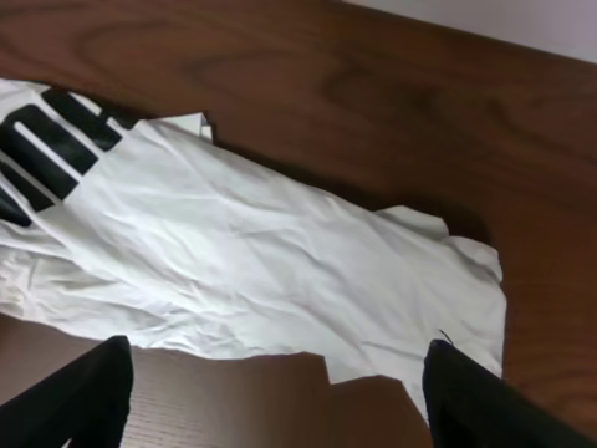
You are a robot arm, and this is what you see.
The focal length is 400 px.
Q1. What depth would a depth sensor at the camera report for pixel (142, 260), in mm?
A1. 355 mm

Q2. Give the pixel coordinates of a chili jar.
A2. Not found

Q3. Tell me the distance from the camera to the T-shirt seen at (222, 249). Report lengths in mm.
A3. 350 mm

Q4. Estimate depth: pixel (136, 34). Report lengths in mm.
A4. 381 mm

